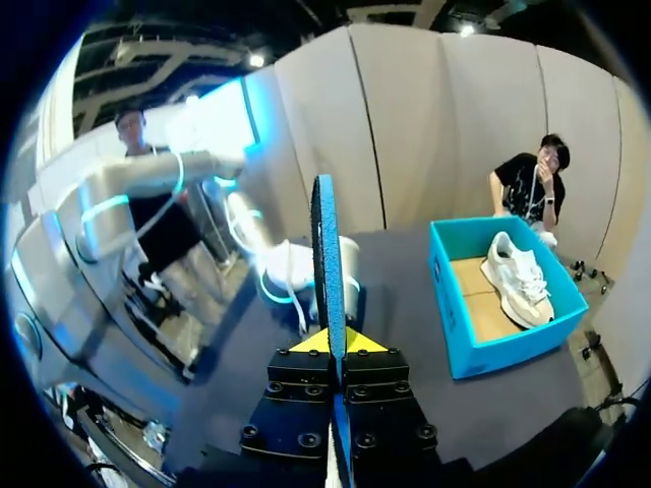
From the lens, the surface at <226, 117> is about 142cm away.
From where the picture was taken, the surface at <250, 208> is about 54cm away.
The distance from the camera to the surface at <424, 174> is 146cm.
